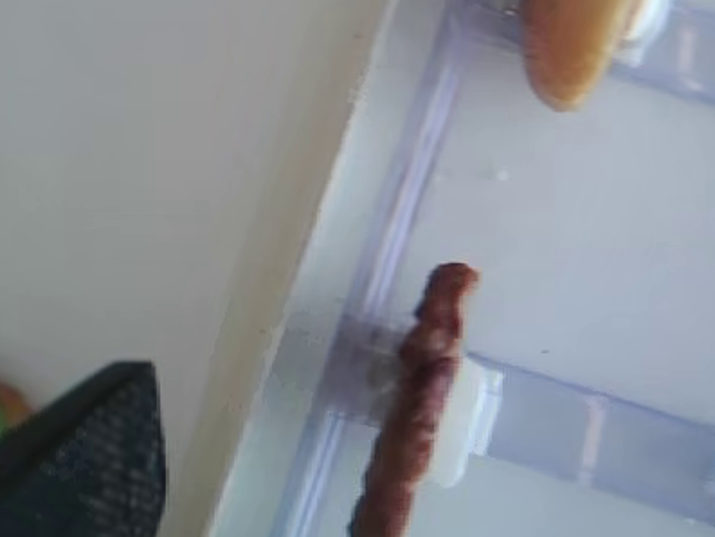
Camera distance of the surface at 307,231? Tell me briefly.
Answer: That's 32.9cm.
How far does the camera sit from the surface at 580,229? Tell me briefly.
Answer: I'd say 31.8cm.
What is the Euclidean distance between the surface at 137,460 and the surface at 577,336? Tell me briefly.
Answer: 22.9cm
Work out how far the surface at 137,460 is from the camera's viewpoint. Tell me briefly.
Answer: I'd estimate 11.7cm.
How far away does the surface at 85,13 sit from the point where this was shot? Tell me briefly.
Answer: Estimated at 33.9cm.
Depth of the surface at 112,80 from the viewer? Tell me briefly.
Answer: About 33.7cm.
